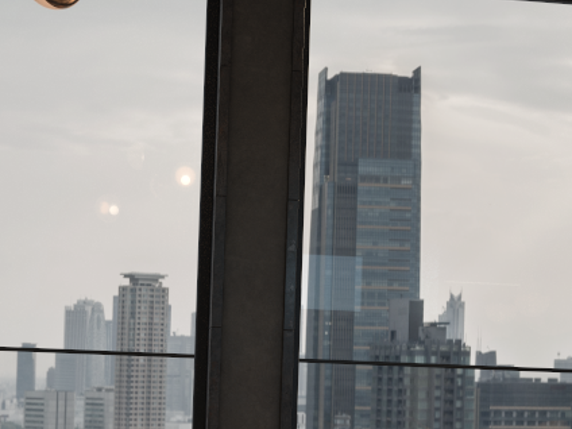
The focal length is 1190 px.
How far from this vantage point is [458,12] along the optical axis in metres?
6.10

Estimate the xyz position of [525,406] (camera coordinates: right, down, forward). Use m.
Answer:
(1.19, 0.95, 5.82)

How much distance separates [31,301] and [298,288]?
4.16 feet

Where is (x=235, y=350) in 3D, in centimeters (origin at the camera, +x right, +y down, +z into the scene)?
(-23, 62, 545)

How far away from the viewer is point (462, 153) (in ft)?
19.7

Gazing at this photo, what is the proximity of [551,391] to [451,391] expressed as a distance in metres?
0.51

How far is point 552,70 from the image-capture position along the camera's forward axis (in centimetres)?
611

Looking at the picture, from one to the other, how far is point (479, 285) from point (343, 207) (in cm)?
78

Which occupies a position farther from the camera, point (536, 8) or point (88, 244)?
point (536, 8)

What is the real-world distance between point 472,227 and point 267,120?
3.81 feet

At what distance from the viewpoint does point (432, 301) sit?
586 cm

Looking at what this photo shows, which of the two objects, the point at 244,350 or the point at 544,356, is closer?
the point at 244,350

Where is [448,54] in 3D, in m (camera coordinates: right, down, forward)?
(0.81, -0.78, 6.07)

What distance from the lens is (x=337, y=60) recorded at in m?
6.00

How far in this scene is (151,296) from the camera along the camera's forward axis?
5713 mm

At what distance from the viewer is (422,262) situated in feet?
19.3

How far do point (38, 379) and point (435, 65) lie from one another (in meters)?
2.47

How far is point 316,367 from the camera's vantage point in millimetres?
5744

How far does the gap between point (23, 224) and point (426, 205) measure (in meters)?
1.95

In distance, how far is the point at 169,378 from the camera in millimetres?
5657
